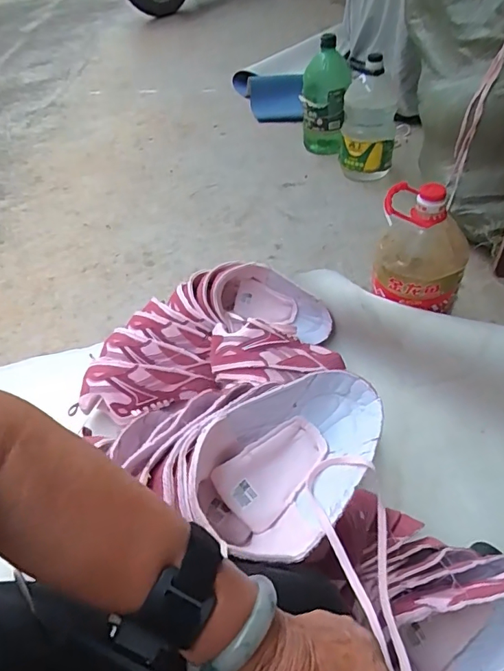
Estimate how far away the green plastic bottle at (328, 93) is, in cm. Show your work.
Edge pixels: (334, 33), (313, 153)
Actual size ≈ 40.2 cm
Size in the image = √((334 − 313)² + (153 − 33)²) = 122 px
Focal length ≈ 470 px
Depth = focal length × actual size / size in the image = 470 × 40.2 / 122 = 154.9 cm
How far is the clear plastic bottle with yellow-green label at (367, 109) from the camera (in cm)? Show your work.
Edge pixels: (375, 52), (365, 181)
Actual size ≈ 39.2 cm
Size in the image = √((375 − 365)² + (181 − 52)²) = 129 px
Depth = focal length × actual size / size in the image = 470 × 39.2 / 129 = 142.8 cm
